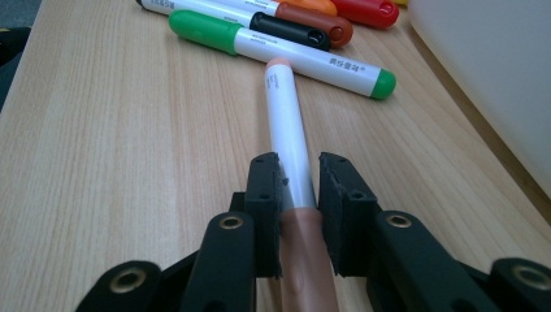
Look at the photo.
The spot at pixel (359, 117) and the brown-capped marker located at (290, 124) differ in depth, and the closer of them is the brown-capped marker located at (290, 124).
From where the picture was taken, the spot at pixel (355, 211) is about 7.0 centimetres away.
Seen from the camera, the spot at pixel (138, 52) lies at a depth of 16.8 centimetres.
